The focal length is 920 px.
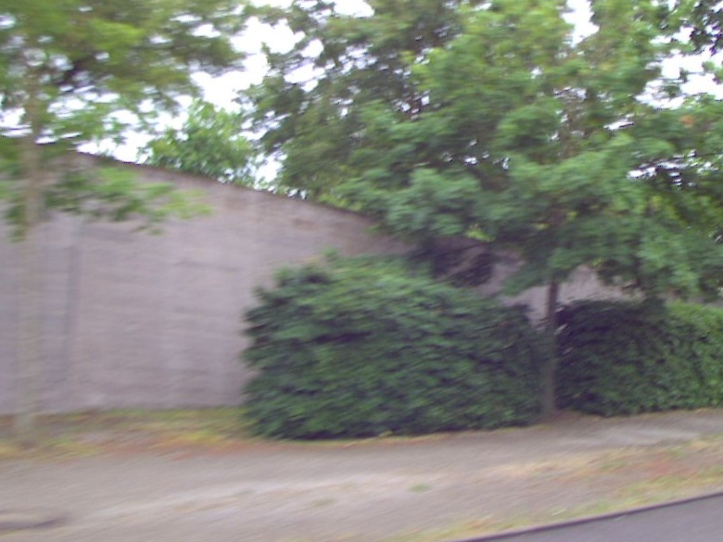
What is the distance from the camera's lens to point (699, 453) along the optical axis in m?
10.6

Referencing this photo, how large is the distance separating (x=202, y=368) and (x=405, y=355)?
389cm

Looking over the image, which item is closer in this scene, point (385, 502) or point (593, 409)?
point (385, 502)

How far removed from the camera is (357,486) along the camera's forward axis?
7757 millimetres

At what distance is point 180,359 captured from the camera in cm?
1349

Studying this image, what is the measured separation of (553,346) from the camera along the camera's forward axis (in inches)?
532

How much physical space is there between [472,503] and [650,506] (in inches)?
63.6

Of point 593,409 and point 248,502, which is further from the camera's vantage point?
point 593,409

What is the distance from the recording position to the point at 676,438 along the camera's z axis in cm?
1193

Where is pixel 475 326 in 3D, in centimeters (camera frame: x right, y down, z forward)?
(150, 70, 1196)

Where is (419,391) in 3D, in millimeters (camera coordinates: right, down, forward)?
(730, 1432, 11275)

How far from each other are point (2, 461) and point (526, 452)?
5.49m

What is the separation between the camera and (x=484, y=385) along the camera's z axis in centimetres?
1198

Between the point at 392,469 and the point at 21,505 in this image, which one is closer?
the point at 21,505

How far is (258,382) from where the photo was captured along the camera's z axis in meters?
11.1

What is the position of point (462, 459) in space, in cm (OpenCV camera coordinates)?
(109, 192, 958)

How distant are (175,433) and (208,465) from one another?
2107 millimetres

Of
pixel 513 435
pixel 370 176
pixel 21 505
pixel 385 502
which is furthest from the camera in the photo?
pixel 370 176

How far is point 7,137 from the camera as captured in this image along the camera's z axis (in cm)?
992

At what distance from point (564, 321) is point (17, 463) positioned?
31.7 feet

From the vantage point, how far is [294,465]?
350 inches

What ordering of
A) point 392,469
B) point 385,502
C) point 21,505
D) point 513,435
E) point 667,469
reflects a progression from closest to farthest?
1. point 21,505
2. point 385,502
3. point 392,469
4. point 667,469
5. point 513,435

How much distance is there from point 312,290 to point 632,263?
4433 mm
